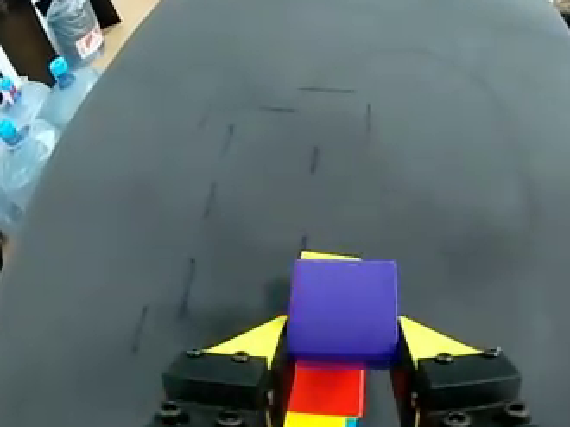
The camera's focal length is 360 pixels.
the purple cube grip opening - 3.2 centimeters
distance camera to the purple cube - 9.9 centimeters
